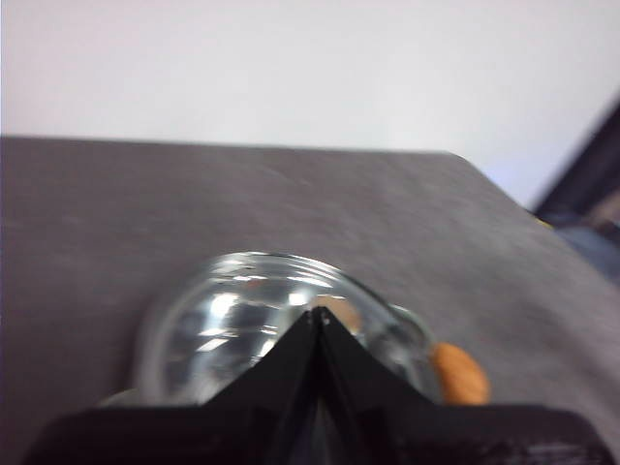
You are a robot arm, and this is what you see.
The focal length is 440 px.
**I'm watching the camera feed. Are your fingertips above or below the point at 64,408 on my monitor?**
Above.

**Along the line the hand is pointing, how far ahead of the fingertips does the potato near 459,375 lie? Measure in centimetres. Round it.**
29 cm.

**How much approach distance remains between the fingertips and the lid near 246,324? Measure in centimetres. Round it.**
23 cm.

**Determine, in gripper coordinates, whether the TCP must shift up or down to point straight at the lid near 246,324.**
Down.

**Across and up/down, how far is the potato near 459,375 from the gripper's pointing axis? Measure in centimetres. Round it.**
Right 16 cm / down 25 cm.

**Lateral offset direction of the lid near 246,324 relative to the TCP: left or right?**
Left.

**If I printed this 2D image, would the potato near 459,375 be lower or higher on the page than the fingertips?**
Lower.

